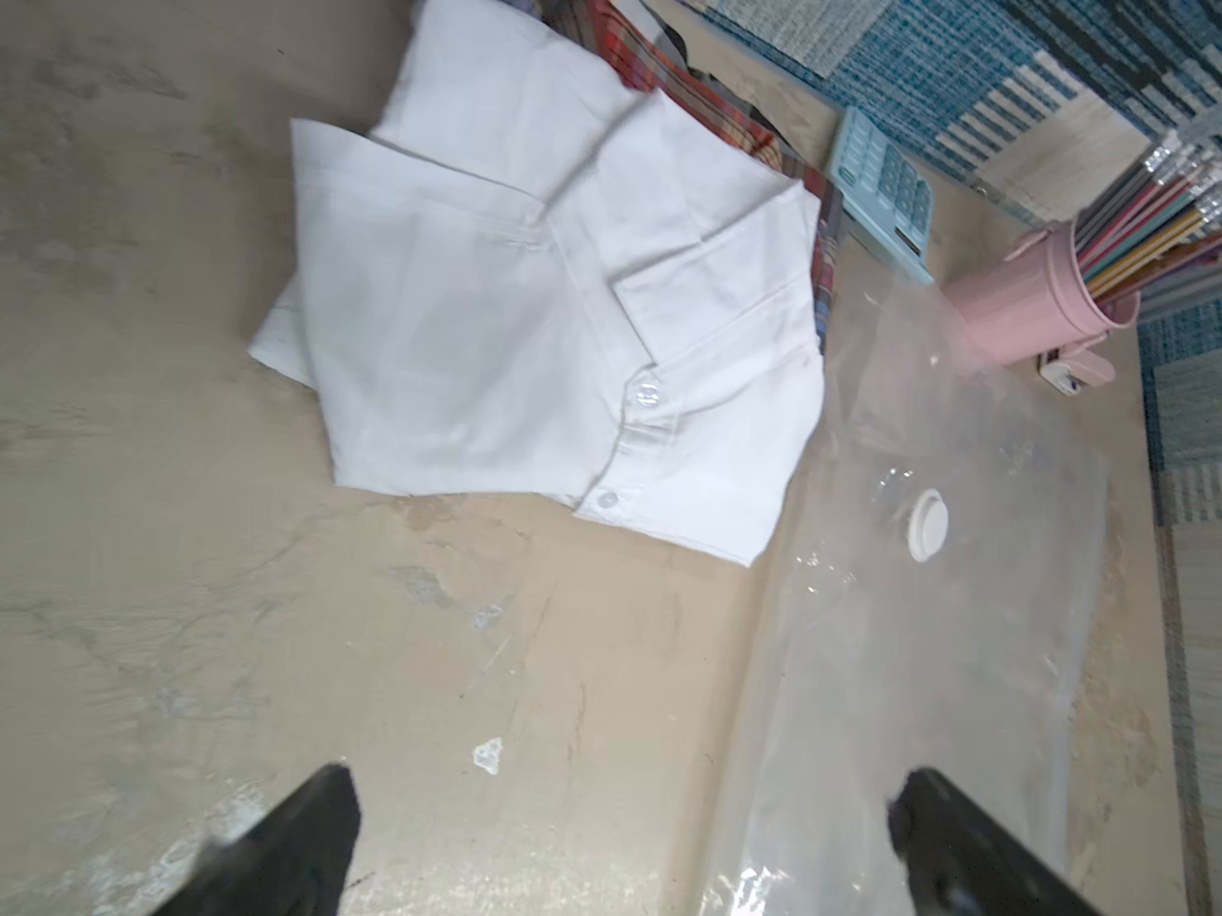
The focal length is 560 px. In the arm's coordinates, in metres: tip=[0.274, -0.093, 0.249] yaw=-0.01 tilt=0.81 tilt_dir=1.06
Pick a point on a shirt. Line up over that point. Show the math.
Shirt: pixel (538, 344)
Going straight down, the gripper lands at: (449, 672)
Gap right in the picture: about 0.024 m
Gap up in the picture: about 0.156 m
Picture right, in the arm's axes = (cos(yaw), sin(yaw)) = (cos(-0.01), sin(-0.01)) = (1.000, -0.010)
Picture up, in the arm's axes = (-sin(yaw), cos(yaw)) = (0.010, 1.000)
Move = gap right * picture right + gap up * picture up = 0.024 * (1.000, -0.010) + 0.156 * (0.010, 1.000) = (0.026, 0.156) m
Target = tip + move = (0.274, -0.093) + (0.026, 0.156) = (0.300, 0.063) m
Length of the move = sqrt(0.026^2 + 0.156^2) = 0.158 m
Lined up already (within 0.02 m)? 0.158 >= 0.02, so no
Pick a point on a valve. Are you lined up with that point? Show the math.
Valve: pixel (926, 522)
Going straight down, the gripper lands at: (449, 672)
Gap right in the picture: about 0.380 m
Gap up in the picture: about 0.100 m
Picture right, in the arm's axes = (cos(yaw), sin(yaw)) = (cos(-0.01), sin(-0.01)) = (1.000, -0.010)
Picture up, in the arm's axes = (-sin(yaw), cos(yaw)) = (0.010, 1.000)
Move = gap right * picture right + gap up * picture up = 0.380 * (1.000, -0.010) + 0.100 * (0.010, 1.000) = (0.381, 0.096) m
Target = tip + move = (0.274, -0.093) + (0.381, 0.096) = (0.655, 0.003) m
Length of the move = sqrt(0.381^2 + 0.096^2) = 0.393 m
Lined up (within 0.02 m)? 0.393 >= 0.02, so no
